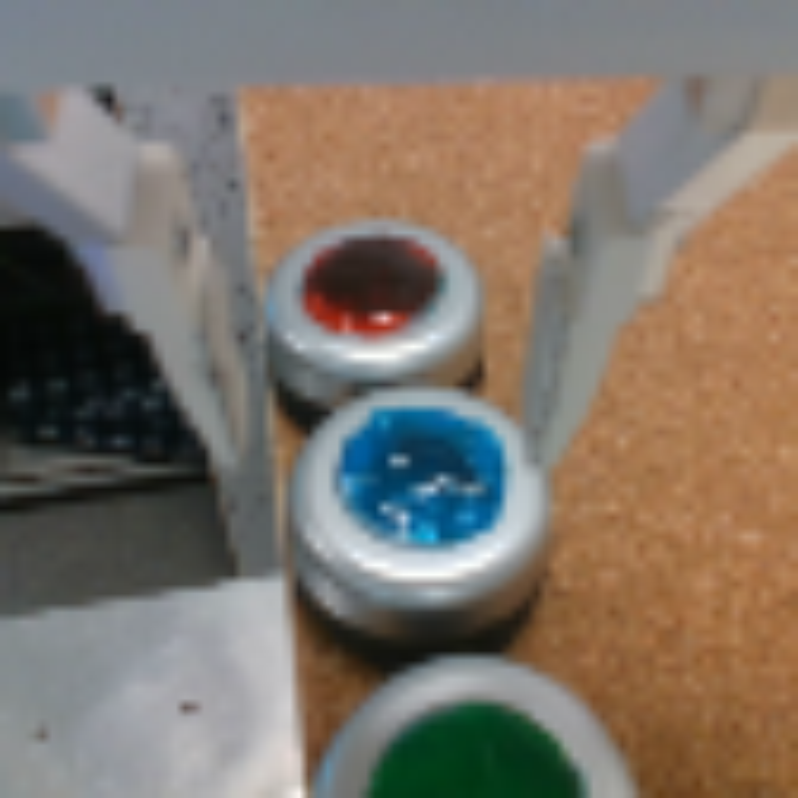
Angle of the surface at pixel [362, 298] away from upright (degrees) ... 82
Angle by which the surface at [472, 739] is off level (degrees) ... 4
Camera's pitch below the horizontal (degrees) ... 48
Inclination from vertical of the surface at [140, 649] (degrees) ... 90
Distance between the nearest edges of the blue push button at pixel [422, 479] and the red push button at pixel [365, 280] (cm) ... 3.6
